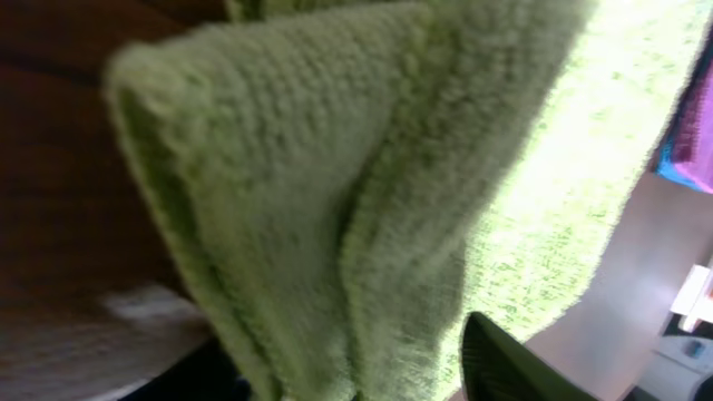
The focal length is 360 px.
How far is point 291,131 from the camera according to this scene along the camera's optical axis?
0.063m

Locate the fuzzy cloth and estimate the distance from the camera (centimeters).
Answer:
[333,167], 7.3 centimeters

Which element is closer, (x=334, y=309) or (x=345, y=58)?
(x=345, y=58)

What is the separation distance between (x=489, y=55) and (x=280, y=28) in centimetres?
4.4

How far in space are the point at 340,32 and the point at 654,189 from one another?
352 millimetres

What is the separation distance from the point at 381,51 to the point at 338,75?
1.1cm

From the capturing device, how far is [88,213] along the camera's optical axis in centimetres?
6.5

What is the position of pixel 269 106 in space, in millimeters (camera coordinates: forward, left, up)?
(60, 15, 16)

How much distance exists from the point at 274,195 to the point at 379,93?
2.9 centimetres

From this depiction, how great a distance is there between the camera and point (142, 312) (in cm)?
7.7

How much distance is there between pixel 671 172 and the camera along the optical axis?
287 millimetres

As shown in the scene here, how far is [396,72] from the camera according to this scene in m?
0.073

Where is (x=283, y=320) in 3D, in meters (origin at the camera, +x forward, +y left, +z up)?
(0.079, 0.017, -0.026)

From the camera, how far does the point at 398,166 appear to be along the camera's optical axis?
82 millimetres

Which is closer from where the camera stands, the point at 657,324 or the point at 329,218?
the point at 329,218

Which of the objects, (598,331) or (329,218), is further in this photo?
(598,331)

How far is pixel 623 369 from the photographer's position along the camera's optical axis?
1.922 feet

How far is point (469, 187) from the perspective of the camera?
0.090 m
